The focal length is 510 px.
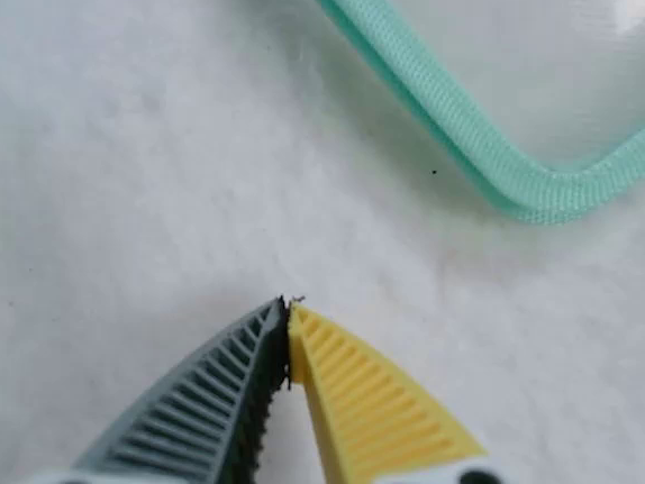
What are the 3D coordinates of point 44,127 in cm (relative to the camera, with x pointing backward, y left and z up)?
(-16.7, 9.2, 3.8)

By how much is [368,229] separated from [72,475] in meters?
0.10

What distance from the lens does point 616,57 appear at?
0.477ft

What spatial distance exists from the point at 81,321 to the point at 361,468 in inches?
4.17

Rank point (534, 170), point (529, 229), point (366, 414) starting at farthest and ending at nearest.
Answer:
point (529, 229) > point (534, 170) > point (366, 414)

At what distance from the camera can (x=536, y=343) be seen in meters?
0.14

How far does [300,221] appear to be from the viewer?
0.491 ft

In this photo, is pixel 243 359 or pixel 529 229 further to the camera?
pixel 529 229

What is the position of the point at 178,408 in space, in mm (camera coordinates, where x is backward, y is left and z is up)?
(-95, 27, -31)

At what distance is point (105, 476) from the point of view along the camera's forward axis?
0.07m

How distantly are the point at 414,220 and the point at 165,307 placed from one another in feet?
0.25

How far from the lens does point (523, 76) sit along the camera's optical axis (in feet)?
0.49

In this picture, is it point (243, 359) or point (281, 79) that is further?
point (281, 79)

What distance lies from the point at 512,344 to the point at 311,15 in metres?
0.12

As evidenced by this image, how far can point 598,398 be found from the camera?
13.4cm

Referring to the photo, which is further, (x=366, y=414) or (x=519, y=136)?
(x=519, y=136)

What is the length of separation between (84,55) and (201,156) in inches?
2.23

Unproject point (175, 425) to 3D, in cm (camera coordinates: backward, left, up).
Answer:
(-9.1, 2.6, -3.2)

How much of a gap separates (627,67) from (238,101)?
4.50 inches

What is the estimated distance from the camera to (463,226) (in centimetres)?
14.4

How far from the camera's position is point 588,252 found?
0.14 meters

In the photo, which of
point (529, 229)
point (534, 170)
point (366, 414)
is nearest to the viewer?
point (366, 414)

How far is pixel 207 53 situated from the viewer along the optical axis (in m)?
0.16
